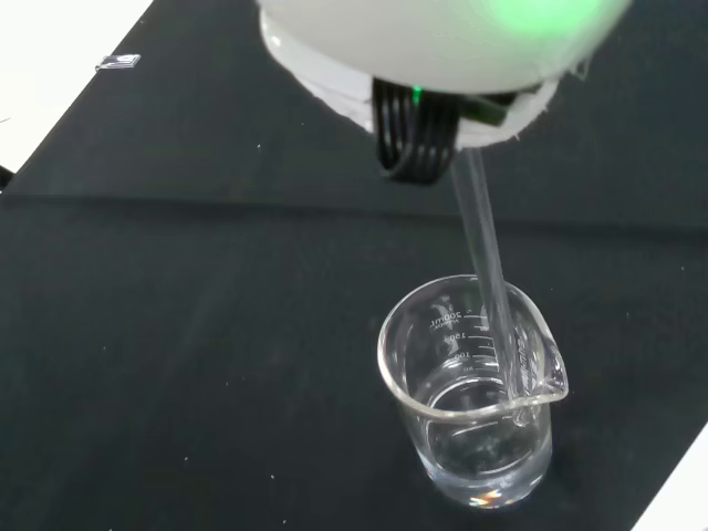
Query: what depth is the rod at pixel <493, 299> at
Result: 28.4cm
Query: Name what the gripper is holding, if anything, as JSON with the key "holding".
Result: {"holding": "clear rod"}
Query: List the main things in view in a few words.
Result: glass beaker, clear rod, robot gripper, black cloth
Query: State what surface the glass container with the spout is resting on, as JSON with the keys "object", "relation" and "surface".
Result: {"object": "beaker", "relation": "on", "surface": "black cloth"}
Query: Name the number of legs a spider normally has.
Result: eight
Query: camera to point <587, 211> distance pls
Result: 41.7cm
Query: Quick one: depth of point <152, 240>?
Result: 49.1cm
